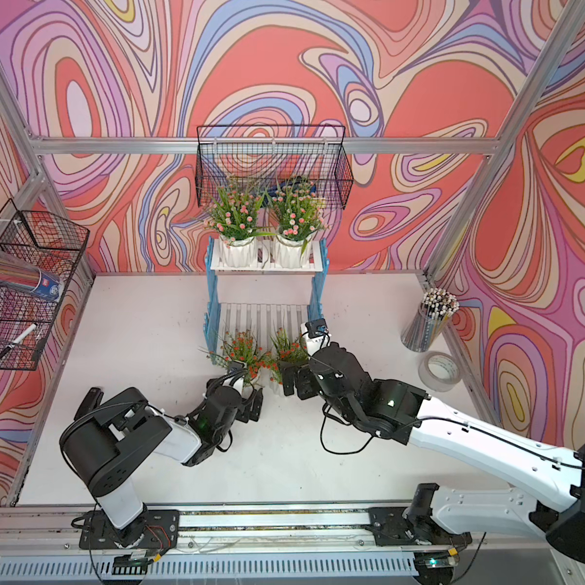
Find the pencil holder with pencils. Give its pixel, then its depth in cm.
(437, 307), 90.2 cm
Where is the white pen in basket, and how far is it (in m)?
(8, 348), 0.723 m
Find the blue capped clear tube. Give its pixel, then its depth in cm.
(10, 271), 69.0 cm
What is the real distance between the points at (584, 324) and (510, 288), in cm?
20.9
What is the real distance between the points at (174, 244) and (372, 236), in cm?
64.5
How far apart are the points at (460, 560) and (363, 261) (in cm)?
85.3
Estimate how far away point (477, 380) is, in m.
1.024
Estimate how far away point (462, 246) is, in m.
1.101
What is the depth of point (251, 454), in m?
0.850
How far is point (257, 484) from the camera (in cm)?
81.7
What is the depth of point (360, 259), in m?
1.237
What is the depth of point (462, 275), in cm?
110.4
